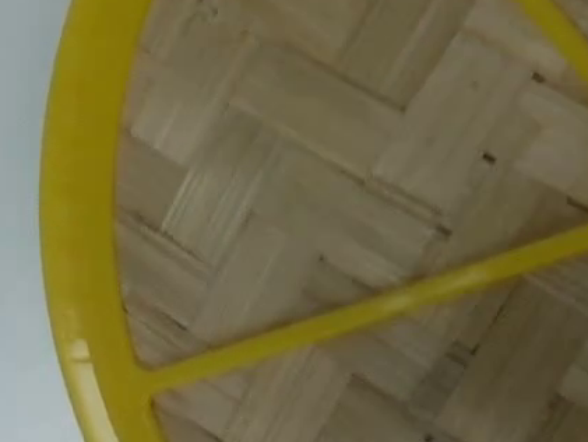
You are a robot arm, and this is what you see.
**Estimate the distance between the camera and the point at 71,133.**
about 22.5 centimetres

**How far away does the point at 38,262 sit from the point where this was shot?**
about 23.4 centimetres

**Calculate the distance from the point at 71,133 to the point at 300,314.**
about 5.3 centimetres

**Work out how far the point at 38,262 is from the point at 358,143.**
about 6.5 centimetres

